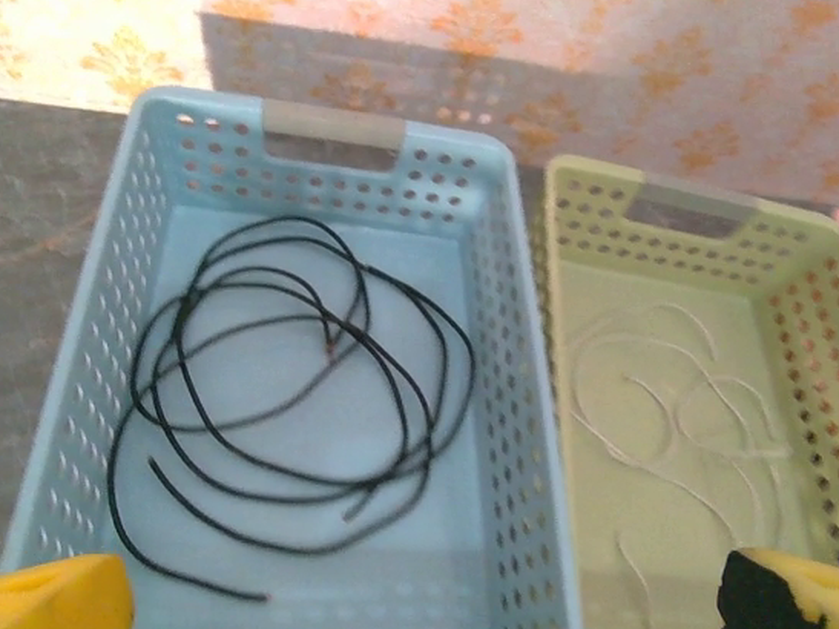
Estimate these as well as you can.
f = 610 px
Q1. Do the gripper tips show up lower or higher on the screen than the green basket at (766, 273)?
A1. In the picture, the gripper tips appear lower than the green basket at (766, 273).

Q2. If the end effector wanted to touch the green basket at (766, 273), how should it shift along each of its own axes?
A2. The gripper should go 247 mm right, 60 mm down and 347 mm forward.

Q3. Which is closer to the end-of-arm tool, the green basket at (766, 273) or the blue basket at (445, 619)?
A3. It's the blue basket that's closer.

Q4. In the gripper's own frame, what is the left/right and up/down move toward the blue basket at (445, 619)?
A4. To center the blue basket at (445, 619) on the tool axis, the gripper moves 13 mm right and 177 mm down.

